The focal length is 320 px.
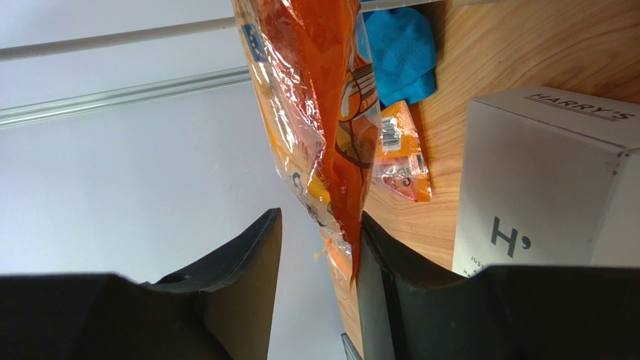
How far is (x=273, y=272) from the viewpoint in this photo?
0.12 m

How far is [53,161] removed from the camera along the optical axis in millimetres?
767

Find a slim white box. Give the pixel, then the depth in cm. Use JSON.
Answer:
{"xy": [541, 180], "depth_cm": 9.7}

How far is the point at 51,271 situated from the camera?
2.523ft

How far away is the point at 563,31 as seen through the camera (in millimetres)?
113

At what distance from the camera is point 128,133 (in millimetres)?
792

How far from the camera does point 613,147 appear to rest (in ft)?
0.25

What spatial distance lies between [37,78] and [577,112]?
840 mm

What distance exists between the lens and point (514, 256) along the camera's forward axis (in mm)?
114

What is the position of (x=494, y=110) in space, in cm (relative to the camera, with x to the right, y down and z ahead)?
(6.1, -2.3, 11.0)

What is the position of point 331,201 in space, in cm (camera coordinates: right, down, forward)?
(0.5, 0.8, 10.9)

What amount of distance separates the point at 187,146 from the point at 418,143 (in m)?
0.72

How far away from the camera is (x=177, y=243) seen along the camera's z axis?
809mm

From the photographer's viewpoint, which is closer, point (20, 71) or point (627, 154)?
point (627, 154)

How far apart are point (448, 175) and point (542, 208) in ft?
0.35

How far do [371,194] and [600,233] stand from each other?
0.28m

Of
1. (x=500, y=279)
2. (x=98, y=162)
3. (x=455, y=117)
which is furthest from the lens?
(x=98, y=162)
